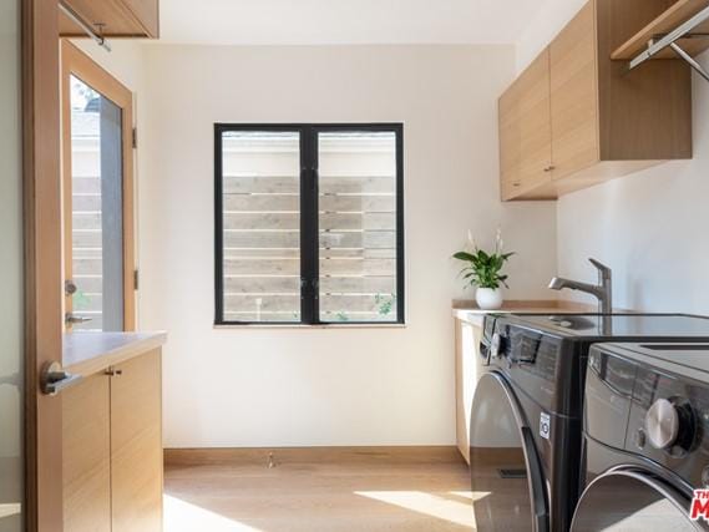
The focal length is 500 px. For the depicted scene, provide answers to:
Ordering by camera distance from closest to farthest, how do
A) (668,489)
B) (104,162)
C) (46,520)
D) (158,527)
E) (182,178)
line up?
(668,489) < (46,520) < (158,527) < (104,162) < (182,178)

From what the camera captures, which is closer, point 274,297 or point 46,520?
point 46,520

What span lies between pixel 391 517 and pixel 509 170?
6.09 ft

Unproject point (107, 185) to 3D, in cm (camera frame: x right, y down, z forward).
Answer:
(-121, -40, 245)

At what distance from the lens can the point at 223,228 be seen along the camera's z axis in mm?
2964

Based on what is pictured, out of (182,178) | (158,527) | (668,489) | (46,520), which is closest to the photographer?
(668,489)

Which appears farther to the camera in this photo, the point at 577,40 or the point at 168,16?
the point at 168,16

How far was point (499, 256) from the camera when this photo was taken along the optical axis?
2873mm

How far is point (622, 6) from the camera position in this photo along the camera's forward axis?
5.60ft

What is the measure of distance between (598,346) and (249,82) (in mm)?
2574

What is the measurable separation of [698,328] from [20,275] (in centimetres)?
158

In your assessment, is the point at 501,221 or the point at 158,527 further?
the point at 501,221

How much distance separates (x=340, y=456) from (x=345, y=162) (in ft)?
5.64

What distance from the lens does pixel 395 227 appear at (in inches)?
118

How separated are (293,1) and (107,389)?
1.98 metres

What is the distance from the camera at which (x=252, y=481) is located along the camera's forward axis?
2606mm

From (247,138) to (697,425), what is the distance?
2.76m

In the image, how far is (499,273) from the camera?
2.92 metres

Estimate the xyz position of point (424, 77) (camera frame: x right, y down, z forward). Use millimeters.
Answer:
(409, -1104, 2930)

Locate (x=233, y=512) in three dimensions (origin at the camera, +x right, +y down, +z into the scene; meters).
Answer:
(-0.55, 1.13, 2.28)

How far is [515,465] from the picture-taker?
1194 millimetres

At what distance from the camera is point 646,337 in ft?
3.70

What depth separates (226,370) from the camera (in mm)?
2898
